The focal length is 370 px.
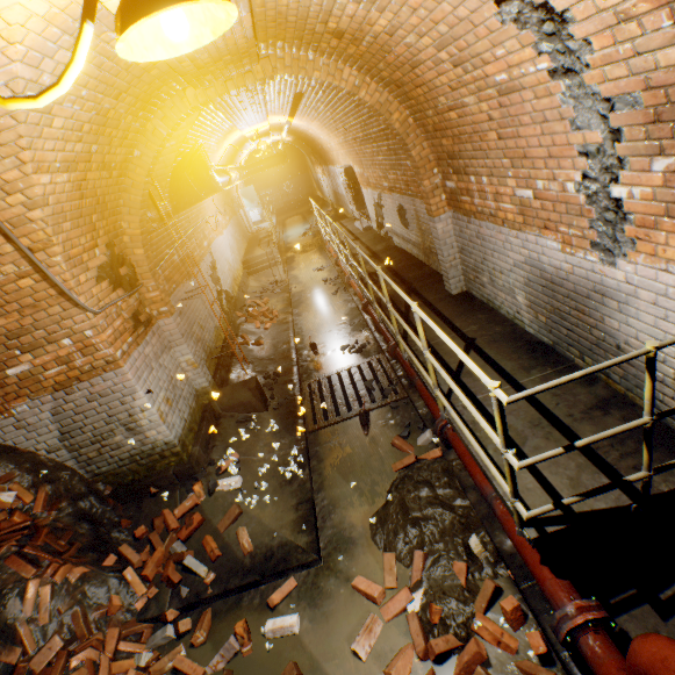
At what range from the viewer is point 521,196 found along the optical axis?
3.55m

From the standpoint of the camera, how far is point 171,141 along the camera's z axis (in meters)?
6.24

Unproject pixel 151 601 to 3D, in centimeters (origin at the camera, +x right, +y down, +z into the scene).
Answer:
(-201, 283, 403)

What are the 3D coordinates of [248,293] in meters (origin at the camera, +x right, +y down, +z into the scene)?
(-2.87, -1.42, 11.68)

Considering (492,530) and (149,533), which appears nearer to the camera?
(492,530)

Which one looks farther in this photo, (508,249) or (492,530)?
(508,249)

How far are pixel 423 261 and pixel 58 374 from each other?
6.31m

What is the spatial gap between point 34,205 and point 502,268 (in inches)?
187

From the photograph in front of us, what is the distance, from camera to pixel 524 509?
2.50 metres

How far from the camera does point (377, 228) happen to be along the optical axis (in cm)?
1063

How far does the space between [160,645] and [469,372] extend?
4227mm

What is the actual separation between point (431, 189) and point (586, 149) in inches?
109

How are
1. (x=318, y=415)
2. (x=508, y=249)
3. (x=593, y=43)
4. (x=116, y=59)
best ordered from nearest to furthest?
(x=593, y=43), (x=116, y=59), (x=508, y=249), (x=318, y=415)

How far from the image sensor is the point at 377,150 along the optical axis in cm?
730

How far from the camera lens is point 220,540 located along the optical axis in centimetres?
437

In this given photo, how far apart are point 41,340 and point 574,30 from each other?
16.9 feet

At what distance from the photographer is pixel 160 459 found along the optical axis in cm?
487

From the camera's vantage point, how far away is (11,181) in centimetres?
270

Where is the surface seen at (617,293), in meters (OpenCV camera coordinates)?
(2.14, -0.34, 2.92)

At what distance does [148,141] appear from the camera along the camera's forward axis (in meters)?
4.39

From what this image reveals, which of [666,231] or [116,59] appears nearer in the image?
[666,231]

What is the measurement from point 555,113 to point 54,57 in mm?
3317

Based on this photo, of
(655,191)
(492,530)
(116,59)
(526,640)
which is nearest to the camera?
(655,191)
